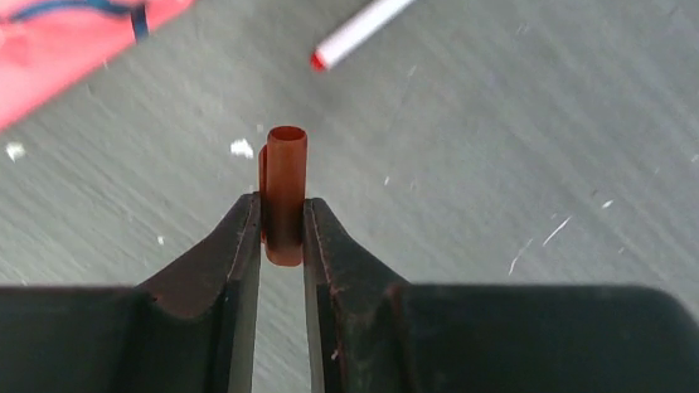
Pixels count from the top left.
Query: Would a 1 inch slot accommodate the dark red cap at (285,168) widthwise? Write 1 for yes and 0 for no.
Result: 1
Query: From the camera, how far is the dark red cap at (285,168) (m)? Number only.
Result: 0.133
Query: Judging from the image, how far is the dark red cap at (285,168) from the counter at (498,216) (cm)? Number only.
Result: 14.2
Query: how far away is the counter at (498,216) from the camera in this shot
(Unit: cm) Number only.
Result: 23.2
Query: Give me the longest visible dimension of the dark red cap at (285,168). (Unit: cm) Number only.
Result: 4.1
